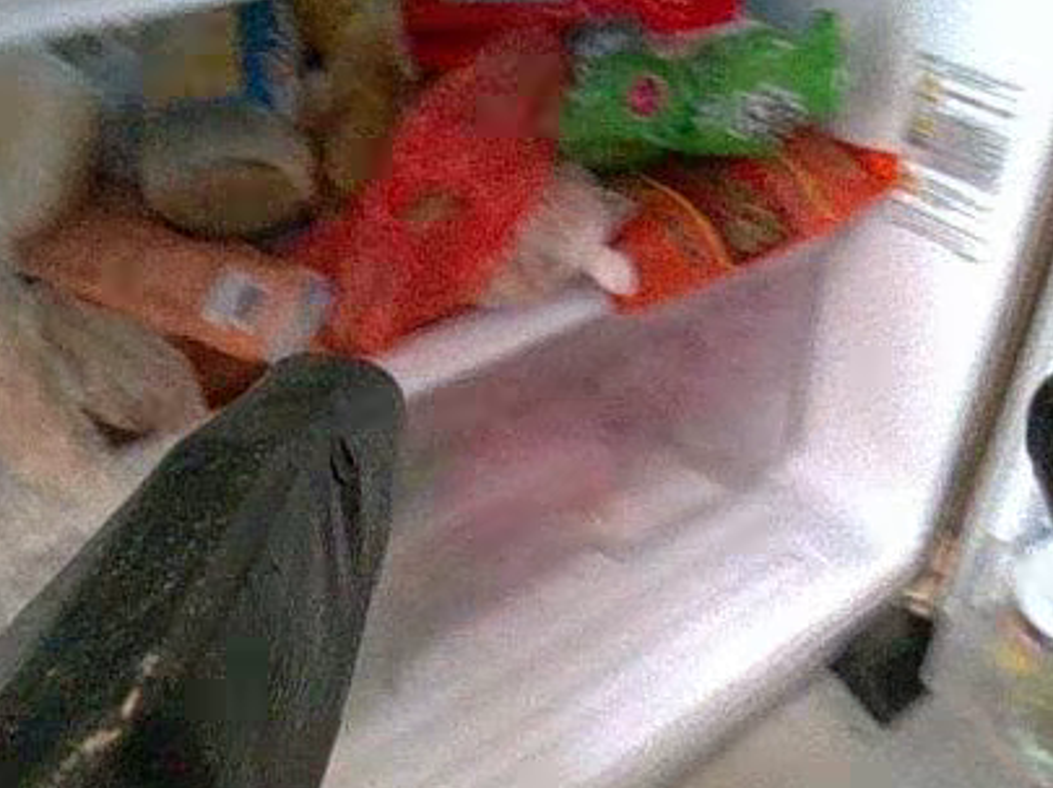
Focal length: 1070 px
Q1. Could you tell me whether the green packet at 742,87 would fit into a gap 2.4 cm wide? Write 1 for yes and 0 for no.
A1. 0

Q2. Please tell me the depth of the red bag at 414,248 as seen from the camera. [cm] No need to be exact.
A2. 53 cm from the camera.

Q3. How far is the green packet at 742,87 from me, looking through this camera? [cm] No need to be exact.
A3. Depth: 57 cm.

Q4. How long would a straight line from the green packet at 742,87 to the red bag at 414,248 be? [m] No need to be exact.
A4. roughly 0.20 m

